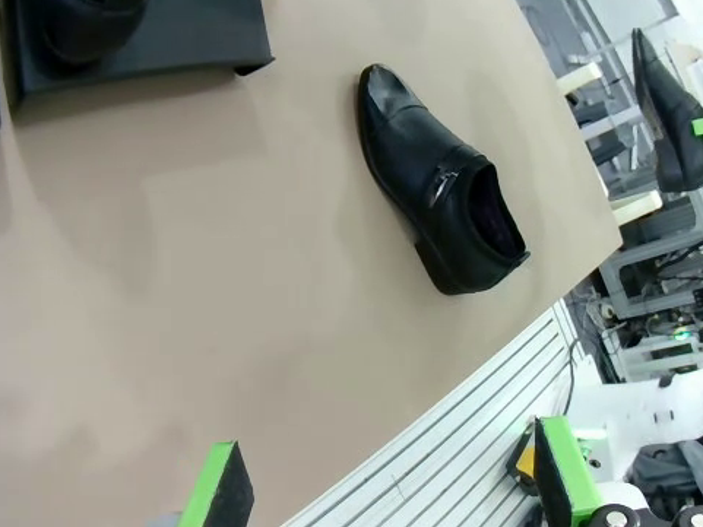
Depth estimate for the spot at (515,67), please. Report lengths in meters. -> 0.820
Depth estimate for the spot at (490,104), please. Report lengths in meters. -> 0.739
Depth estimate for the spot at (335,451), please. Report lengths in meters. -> 0.445
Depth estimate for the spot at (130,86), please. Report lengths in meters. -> 0.414
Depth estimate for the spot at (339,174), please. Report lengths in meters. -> 0.529
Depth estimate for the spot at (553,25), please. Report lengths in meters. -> 3.218
